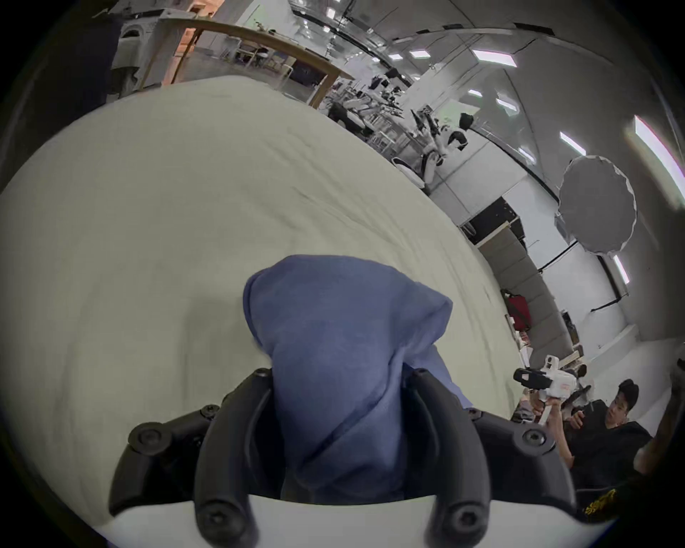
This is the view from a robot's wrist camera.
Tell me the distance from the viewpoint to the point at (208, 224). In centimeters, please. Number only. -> 14
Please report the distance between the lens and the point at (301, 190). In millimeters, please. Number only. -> 248
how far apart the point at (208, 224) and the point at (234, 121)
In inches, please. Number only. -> 10
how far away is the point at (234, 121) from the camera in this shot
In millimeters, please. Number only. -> 252
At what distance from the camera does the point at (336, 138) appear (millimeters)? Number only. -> 542
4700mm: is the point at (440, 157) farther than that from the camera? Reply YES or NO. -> NO
